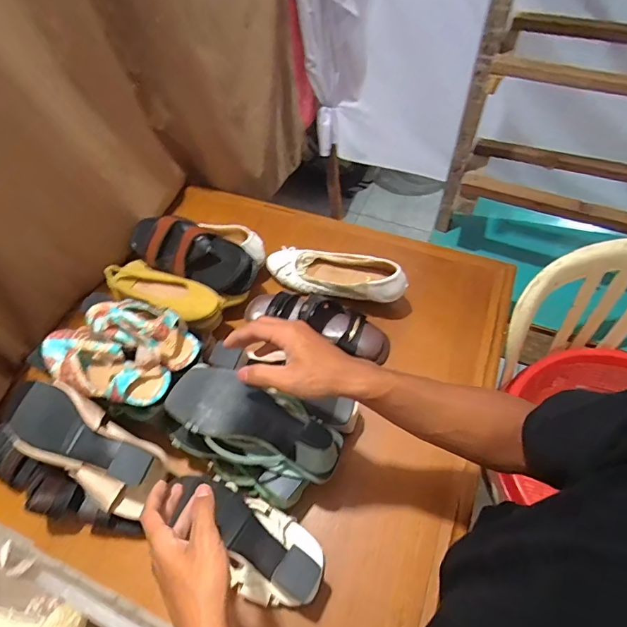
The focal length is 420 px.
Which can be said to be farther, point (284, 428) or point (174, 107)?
point (174, 107)

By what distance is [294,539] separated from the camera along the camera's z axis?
0.57 meters

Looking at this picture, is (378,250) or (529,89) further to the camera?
(378,250)

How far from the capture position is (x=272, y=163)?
1.05 meters

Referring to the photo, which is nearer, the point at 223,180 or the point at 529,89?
the point at 529,89

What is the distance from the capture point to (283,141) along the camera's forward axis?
41.55 inches

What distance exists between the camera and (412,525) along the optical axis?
22.80 inches

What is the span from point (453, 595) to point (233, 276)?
0.54m

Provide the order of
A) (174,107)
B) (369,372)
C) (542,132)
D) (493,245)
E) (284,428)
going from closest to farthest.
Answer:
(369,372)
(284,428)
(174,107)
(542,132)
(493,245)

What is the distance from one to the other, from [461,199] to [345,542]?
68.4cm

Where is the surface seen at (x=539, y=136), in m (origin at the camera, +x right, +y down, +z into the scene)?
(0.478, -0.374, 0.890)

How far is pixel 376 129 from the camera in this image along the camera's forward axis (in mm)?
1024

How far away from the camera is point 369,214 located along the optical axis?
193.6cm

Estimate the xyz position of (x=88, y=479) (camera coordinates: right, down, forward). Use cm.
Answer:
(-29.2, 21.5, 54.4)

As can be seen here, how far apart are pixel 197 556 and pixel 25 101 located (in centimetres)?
58.4

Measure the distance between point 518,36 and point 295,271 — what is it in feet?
1.68

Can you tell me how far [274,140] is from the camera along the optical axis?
1029mm

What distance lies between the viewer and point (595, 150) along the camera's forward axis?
38.34 inches

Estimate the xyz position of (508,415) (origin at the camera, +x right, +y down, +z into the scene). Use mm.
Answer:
(194, 102, 421)

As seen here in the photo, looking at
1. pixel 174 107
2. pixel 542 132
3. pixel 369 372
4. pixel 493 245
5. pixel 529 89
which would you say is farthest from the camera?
pixel 493 245

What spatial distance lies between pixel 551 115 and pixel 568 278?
34.0 cm

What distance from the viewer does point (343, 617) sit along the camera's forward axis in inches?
21.09

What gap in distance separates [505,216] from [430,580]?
2.731 ft
